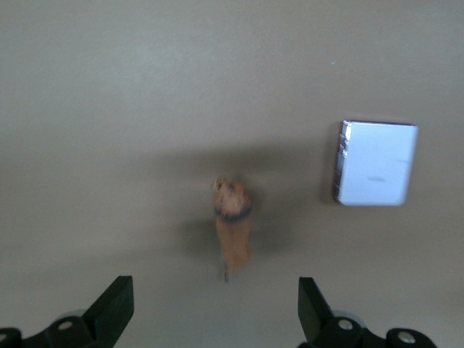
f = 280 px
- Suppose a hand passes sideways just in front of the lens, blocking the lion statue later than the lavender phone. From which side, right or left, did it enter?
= right
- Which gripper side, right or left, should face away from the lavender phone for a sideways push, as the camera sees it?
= left
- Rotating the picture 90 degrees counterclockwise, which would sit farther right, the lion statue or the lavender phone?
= the lion statue
